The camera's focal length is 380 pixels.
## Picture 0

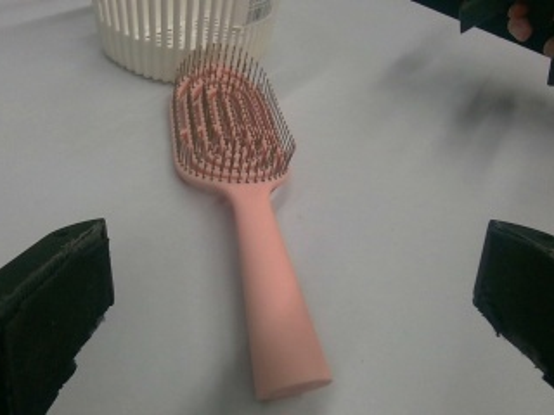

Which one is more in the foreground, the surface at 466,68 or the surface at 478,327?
surface at 478,327
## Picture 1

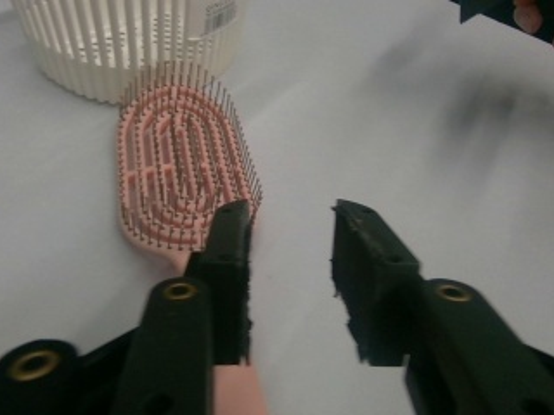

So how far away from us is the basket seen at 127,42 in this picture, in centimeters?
20.2
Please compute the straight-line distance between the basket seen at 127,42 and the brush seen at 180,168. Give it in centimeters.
7.5
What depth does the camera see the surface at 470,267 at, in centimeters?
22.9
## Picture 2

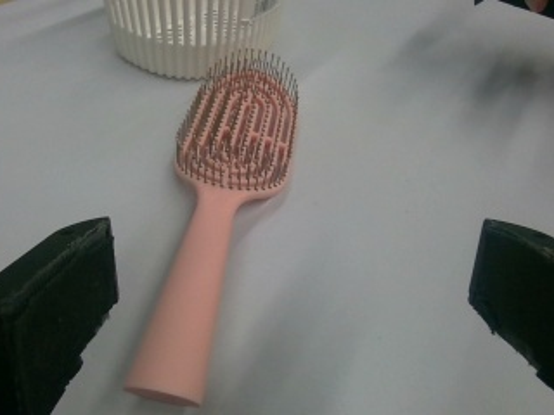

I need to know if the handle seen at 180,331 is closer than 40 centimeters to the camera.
yes
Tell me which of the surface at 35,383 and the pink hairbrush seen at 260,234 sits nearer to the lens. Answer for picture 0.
surface at 35,383
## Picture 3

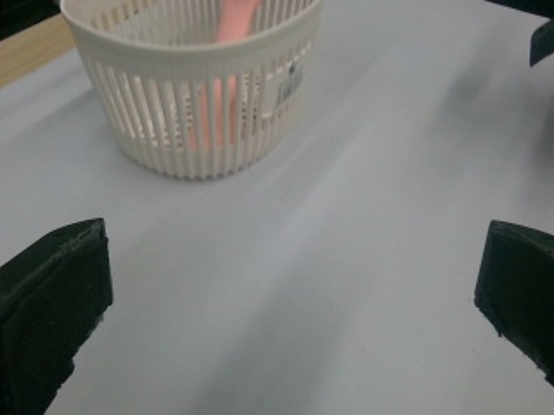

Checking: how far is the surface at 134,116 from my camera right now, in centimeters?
21.2
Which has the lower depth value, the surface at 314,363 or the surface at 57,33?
surface at 314,363
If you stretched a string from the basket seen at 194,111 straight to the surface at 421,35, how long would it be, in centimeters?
30.1
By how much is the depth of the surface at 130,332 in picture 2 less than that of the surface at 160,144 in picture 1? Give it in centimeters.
4.0
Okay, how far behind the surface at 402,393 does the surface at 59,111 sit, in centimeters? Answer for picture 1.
5.3
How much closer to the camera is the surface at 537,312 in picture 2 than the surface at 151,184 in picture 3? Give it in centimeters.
17.7
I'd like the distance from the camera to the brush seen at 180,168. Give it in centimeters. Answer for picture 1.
20.7
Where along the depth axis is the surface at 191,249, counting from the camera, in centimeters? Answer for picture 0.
19.9
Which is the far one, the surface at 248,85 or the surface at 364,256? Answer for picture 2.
surface at 248,85
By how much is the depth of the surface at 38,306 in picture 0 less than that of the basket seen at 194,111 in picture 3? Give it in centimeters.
13.8
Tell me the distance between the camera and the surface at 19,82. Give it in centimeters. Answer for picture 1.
23.5
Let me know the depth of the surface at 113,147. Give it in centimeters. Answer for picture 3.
26.8
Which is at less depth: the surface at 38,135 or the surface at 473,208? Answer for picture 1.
surface at 38,135
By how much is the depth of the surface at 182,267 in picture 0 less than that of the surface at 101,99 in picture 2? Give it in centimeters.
7.6
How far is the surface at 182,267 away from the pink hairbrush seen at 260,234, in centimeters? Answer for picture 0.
4.4
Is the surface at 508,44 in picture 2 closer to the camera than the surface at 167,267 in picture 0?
no
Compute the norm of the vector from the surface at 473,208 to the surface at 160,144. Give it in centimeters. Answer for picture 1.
20.9
